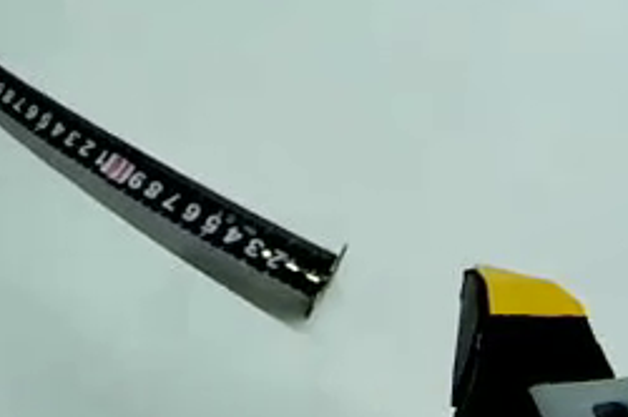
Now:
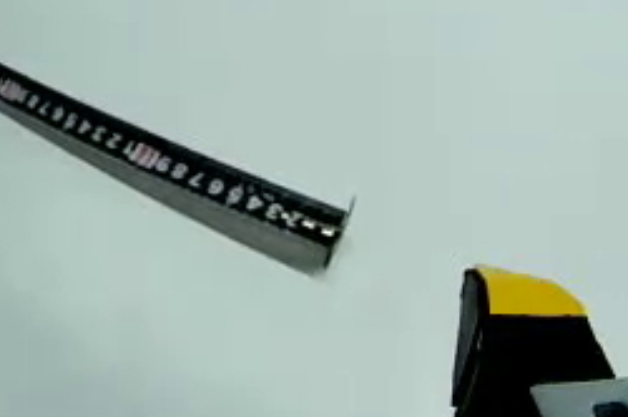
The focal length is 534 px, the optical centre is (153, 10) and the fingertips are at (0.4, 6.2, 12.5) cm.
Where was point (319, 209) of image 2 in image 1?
[307, 249]
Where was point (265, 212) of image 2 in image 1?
[244, 247]
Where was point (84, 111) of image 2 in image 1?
[58, 112]
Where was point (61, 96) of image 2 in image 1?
[36, 93]
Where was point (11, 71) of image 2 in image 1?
out of view
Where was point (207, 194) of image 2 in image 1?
[180, 220]
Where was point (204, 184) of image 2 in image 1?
[179, 208]
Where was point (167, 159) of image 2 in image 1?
[141, 175]
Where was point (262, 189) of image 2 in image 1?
[243, 220]
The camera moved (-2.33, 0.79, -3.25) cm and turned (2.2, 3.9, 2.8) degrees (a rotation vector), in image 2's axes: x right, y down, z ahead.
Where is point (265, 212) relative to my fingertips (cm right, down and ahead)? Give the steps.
Match in image 1: (244, 247)
Lens distortion: large, but it mostly cancels out here
Without the rotation = (244, 247) rotated by (-2.2, -3.9, -2.8) degrees = (220, 266)
Parallax in y = 266 - 212 = 54 px
Pixels from centre = 266 - 10 = 256 px
Depth = (focal length × move down - pixels from centre × move ahead) / parallax = (534 × 0.79 - 256 × (-3.25)) / 54 = (421.86 - (-832)) / 54 = 1253.86 / 54 = 23.2 cm
Right of the camera ≈ 5.1 cm
Down from the camera ≈ 9.3 cm
From the fingertips = (right, down, depth) - fingertips = (5.1, 9.3, 23.2) - (0.4, 6.2, 12.5) = (4.7, 3.1, 10.7) cm
Between the fingers? no
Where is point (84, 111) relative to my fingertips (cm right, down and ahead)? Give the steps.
Match in image 1: (58, 112)
Lens distortion: small
Without the rotation = (58, 112) rotated by (-2.2, -3.9, -2.8) degrees = (25, 141)
Parallax in x = 25 - 84 = -59 px
Pixels from centre = 25 - 153 = -128 px
Depth = (focal length × move right - pixels from centre × move ahead) / parallax = (534 × (-2.33) - (-128) × (-3.25)) / (-59) = (-1244.22 - 416) / (-59) = -1660.22 / (-59) = 28.1 cm
Right of the camera = (x - centre x) × depth / focal length = (84 - 153) × 28.1 / 534 = -3.6 cm
Down from the camera = (y - centre y) × depth / focal length = (111 - 10) × 28.1 / 534 = 5.3 cm
From the fingertips = (right, down, depth) - fingertips = (-3.6, 5.3, 28.1) - (0.4, 6.2, 12.5) = (-4.0, -0.9, 15.6) cm
Between the fingers? no
